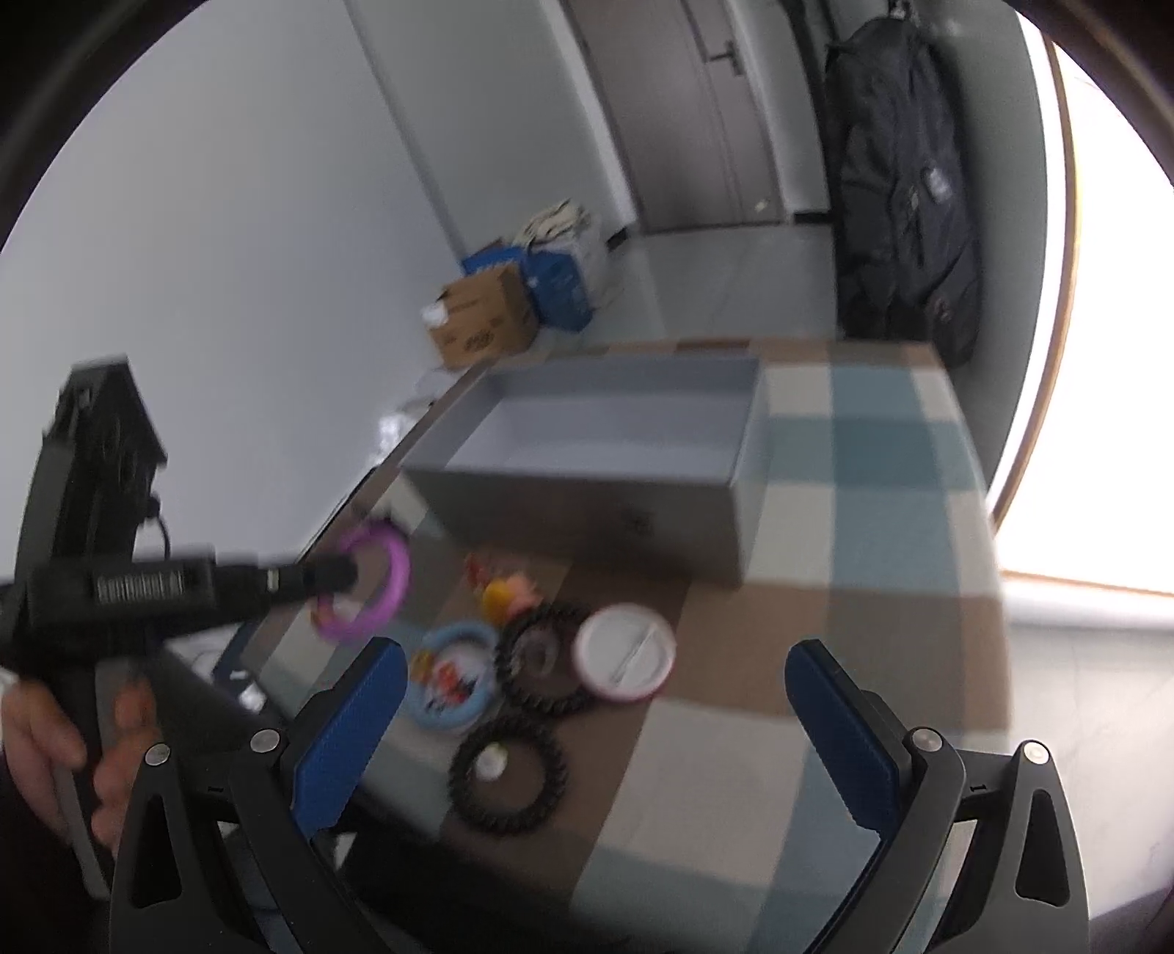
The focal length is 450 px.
### What's the actual width across the lid at x=625, y=647?
1: 4.1 cm 2: 2.0 cm
1

### distance camera the lid at x=625, y=647
1: 17.9 cm 2: 73.0 cm 3: 8.9 cm 4: 36.1 cm
1

### Camera distance of the black backpack?
1: 16.3 cm 2: 117.3 cm 3: 60.8 cm 4: 31.5 cm
4

### What distance is the grey box from the camera at?
1: 7.7 cm 2: 27.5 cm 3: 4.0 cm 4: 14.5 cm
2

